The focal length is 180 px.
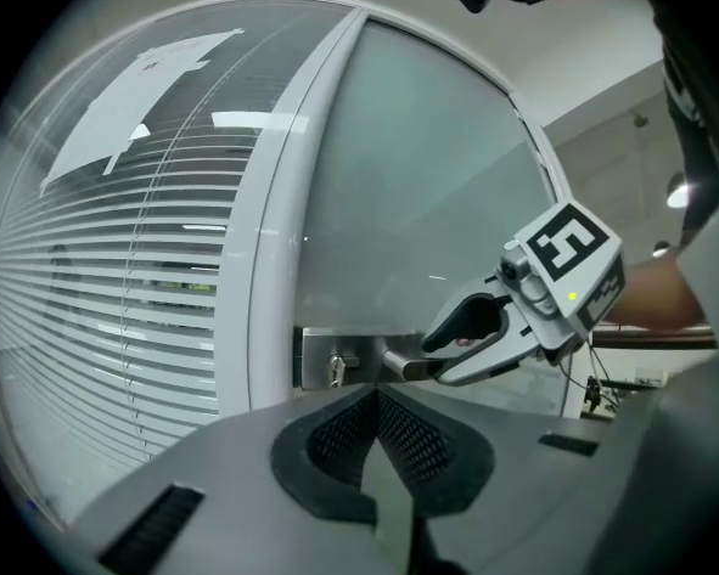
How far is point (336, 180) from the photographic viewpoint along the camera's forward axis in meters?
0.249

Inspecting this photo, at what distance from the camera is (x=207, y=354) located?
0.159 meters

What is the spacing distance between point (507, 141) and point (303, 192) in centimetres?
74.1

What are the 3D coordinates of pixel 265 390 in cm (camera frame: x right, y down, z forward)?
(-9.2, 9.9, 15.4)

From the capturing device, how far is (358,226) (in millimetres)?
250

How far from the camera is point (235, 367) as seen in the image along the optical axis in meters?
0.150

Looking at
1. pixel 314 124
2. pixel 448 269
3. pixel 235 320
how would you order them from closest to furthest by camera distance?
pixel 235 320 < pixel 314 124 < pixel 448 269

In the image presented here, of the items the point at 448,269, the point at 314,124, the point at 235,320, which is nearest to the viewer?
the point at 235,320

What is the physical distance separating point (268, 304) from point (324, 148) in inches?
9.90

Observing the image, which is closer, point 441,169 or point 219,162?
point 219,162

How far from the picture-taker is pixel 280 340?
0.548ft

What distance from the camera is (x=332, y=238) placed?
24.0 cm

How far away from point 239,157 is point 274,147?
0.160ft

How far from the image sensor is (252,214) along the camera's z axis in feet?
0.564

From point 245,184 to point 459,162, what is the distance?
0.408m

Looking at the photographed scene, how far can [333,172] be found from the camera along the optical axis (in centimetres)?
25.1

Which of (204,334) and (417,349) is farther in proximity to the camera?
(417,349)

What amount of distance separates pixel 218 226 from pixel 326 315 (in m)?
0.165

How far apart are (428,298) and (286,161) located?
0.267 m

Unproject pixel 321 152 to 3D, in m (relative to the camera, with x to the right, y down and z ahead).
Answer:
(-0.061, -0.211, 0.249)

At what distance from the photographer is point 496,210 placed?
1.115ft

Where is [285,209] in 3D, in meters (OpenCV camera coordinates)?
(-0.080, -0.083, 0.182)

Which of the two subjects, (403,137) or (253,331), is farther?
(403,137)
